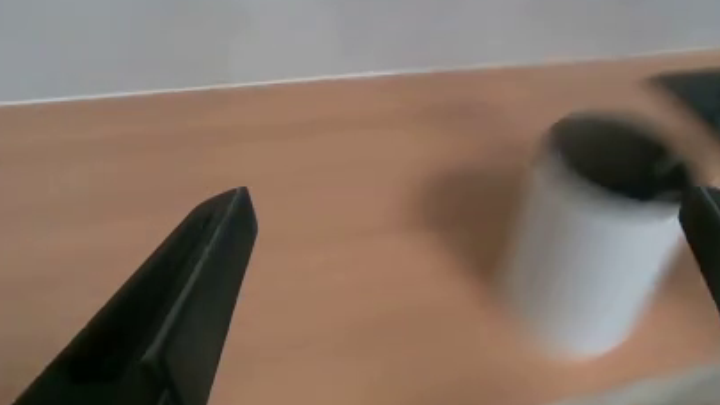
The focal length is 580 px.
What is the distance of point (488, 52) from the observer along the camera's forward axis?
96.1 cm

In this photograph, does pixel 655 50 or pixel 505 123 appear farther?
pixel 655 50

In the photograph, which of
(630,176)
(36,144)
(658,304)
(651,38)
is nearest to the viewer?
(630,176)

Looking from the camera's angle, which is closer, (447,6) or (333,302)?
(333,302)

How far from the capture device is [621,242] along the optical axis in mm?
421

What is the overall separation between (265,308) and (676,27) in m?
0.91

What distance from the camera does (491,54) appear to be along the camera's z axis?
3.166 ft

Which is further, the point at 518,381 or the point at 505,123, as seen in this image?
the point at 505,123

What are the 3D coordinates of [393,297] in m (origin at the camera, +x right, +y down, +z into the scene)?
(0.035, 0.102, 0.606)

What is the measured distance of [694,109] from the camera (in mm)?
884

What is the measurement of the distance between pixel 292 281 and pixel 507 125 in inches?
16.20

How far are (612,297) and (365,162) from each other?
38.4 centimetres

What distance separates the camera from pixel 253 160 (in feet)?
2.49

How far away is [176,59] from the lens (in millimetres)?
860

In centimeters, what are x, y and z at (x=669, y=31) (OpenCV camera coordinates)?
(57.2, -32.0, 101.5)

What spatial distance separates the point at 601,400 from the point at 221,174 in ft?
1.68

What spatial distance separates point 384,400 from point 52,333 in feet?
1.06

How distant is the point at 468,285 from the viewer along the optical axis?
61.9 centimetres

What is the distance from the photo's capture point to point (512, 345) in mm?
563

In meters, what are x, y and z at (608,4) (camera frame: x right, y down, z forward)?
(0.422, -0.338, 0.946)

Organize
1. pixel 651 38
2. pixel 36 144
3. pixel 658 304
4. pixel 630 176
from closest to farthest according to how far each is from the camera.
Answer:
pixel 630 176 → pixel 658 304 → pixel 36 144 → pixel 651 38

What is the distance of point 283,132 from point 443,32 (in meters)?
0.32

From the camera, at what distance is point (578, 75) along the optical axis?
948mm
